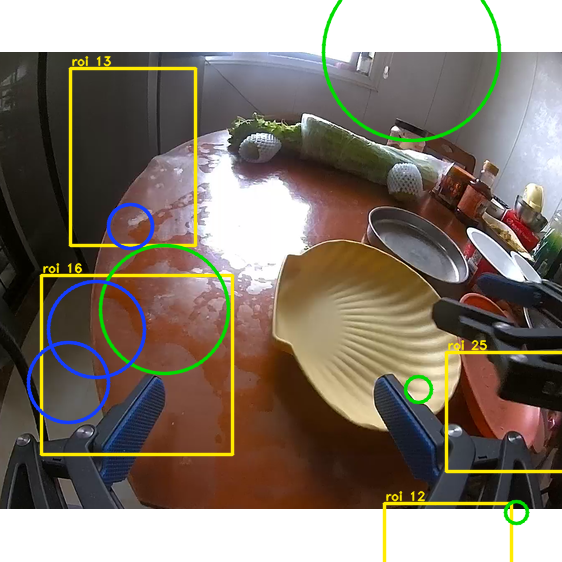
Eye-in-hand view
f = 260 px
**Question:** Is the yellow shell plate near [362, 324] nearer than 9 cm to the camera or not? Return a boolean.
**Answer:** False

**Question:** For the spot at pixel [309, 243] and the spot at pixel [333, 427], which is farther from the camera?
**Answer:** spot at pixel [309, 243]

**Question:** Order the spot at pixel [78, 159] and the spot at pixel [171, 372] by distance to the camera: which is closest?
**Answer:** spot at pixel [171, 372]

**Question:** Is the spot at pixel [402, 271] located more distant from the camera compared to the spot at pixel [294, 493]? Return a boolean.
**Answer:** True

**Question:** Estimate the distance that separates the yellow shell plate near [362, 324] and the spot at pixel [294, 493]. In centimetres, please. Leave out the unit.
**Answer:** 12.3

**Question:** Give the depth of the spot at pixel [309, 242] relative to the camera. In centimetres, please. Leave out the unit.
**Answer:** 25.0

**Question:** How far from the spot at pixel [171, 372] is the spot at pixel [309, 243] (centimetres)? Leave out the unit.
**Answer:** 17.2

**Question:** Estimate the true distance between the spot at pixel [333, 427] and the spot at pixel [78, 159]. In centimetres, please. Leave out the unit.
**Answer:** 109.0

